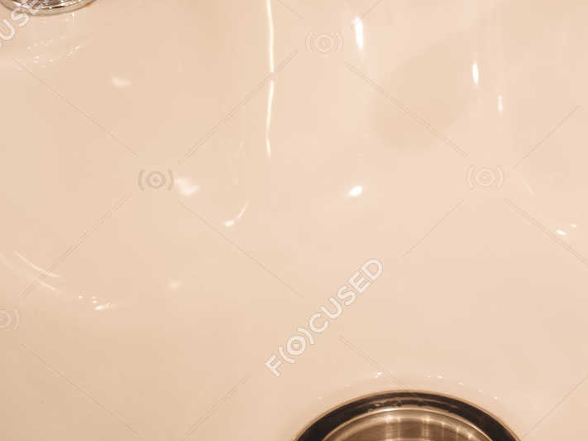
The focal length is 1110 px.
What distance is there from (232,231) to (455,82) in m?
0.13

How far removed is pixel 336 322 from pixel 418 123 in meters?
0.11

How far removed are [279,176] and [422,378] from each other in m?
0.12

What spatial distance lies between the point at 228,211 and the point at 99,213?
0.06m

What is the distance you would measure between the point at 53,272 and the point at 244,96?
12 cm

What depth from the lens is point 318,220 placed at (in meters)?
0.54

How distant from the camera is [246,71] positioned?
537 millimetres

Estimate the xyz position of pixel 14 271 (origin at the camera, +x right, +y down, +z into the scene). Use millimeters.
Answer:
(-121, 22, 500)

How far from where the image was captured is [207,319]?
0.51 metres

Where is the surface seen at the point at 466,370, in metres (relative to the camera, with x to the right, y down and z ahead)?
(0.08, 0.07, 0.50)

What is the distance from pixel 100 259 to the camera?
1.68 feet

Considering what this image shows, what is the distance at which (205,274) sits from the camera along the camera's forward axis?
0.52m

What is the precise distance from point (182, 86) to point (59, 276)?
0.34 feet

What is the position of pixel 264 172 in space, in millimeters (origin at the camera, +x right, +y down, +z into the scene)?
(-13, -23, 534)

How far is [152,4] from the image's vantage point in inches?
20.6

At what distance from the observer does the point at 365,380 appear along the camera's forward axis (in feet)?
1.64

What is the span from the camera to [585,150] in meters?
0.52

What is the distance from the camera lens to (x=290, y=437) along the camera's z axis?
1.59 feet
